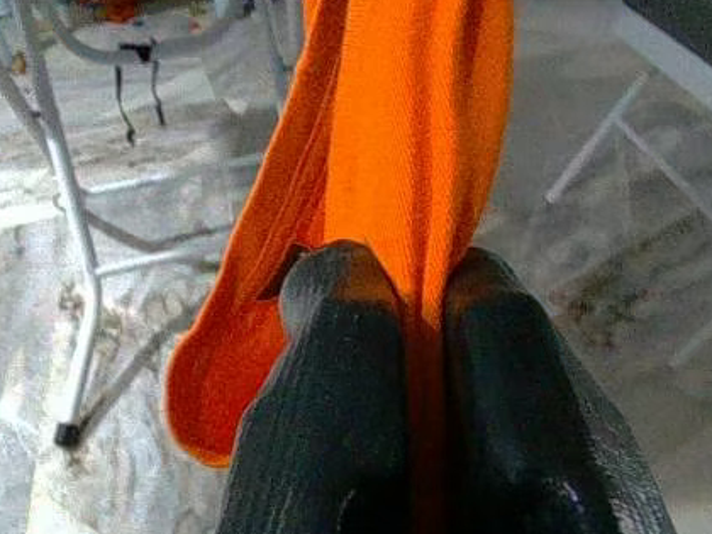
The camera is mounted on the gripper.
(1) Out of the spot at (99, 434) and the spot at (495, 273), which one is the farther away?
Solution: the spot at (99, 434)
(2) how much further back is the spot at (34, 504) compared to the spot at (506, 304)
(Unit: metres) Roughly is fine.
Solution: 0.81 m
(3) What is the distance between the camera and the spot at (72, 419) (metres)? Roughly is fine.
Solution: 0.93 m
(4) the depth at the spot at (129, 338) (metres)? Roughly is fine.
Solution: 1.07 m
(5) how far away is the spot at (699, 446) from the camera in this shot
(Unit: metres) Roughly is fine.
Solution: 0.87 m
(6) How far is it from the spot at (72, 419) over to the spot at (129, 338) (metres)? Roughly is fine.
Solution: 0.17 m
